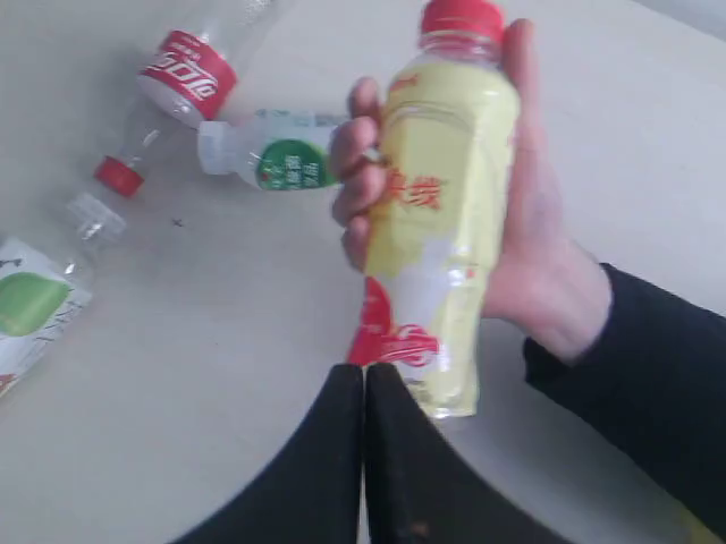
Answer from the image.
> Guess how far point (330, 57) is from the lens. I need it in inches. Roughly is fine. Format: JSON
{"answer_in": 19}
> Which is at a greater distance from the camera, the green-white label bottle at pixel (278, 160) or the red cap at pixel (462, 18)? Format: JSON
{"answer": "green-white label bottle"}
> Camera-wise, point (558, 287) or point (31, 486), which is closer? Format: JSON
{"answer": "point (558, 287)"}
> How far into the scene is point (49, 519), counting from the camera in inches? Roughly is fine. Format: JSON
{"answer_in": 16}
